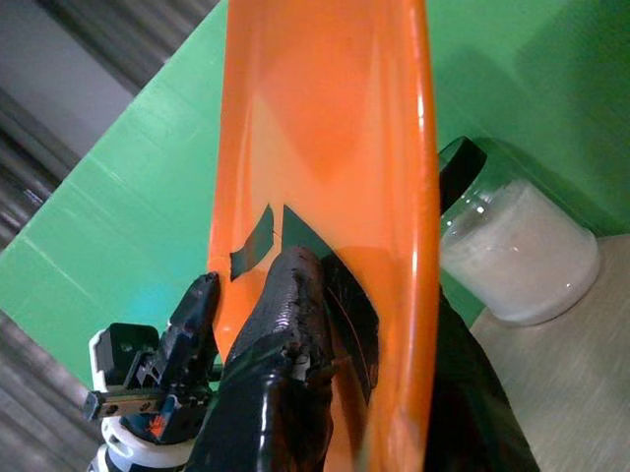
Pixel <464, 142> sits 36.7 cm from the camera.
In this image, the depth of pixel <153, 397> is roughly 23.9 cm.
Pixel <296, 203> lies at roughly 13.2 cm from the camera.
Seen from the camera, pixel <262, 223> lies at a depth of 18.4 cm.
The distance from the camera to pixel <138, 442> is 23.9 cm.
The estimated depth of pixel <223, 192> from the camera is 24.0 cm.
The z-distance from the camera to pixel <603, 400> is 25.9 cm.
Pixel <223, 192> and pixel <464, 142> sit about 23.8 cm from each other.
